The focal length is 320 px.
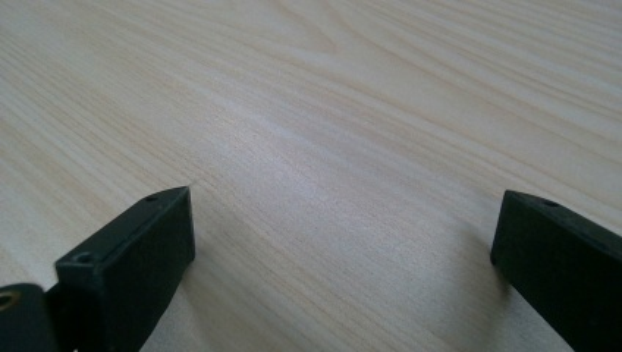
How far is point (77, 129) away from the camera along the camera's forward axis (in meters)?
0.12

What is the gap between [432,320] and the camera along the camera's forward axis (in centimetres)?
9.0

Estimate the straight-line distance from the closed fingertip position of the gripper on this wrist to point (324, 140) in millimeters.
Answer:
21

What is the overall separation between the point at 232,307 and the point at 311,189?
0.04 meters

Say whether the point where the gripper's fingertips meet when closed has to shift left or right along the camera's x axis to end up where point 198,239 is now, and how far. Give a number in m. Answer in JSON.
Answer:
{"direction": "left", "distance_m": 0.044}

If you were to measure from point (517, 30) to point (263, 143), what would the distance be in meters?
0.13

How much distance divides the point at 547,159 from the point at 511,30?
7.0 cm

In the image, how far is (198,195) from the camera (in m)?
0.11

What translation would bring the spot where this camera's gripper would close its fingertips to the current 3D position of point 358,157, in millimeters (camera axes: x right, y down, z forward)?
(9, -13, 3)

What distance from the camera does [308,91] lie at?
0.13 meters

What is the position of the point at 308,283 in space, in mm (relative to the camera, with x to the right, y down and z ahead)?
(-1, 32, 95)

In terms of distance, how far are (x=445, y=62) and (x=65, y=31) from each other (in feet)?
0.56

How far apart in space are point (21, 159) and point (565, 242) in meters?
0.17

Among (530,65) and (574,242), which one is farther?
(530,65)

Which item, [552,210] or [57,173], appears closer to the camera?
[552,210]

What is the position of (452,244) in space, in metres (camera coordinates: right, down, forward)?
(0.045, 0.022, 0.101)

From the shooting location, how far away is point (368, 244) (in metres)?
0.10

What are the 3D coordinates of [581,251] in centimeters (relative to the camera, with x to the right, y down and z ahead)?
(5.1, 1.4, 6.0)

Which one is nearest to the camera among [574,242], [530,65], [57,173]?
[574,242]

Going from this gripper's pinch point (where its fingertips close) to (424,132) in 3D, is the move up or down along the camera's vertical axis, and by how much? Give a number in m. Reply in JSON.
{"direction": "up", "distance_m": 0.023}

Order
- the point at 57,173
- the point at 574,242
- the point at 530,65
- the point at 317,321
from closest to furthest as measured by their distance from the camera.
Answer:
the point at 574,242
the point at 317,321
the point at 57,173
the point at 530,65

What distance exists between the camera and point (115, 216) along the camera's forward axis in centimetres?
10.4

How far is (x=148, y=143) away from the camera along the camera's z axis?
0.12 m

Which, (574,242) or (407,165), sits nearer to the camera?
(574,242)

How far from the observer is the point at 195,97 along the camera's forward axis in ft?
0.42

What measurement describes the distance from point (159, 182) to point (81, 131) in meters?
0.04

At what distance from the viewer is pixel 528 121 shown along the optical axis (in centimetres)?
12.3
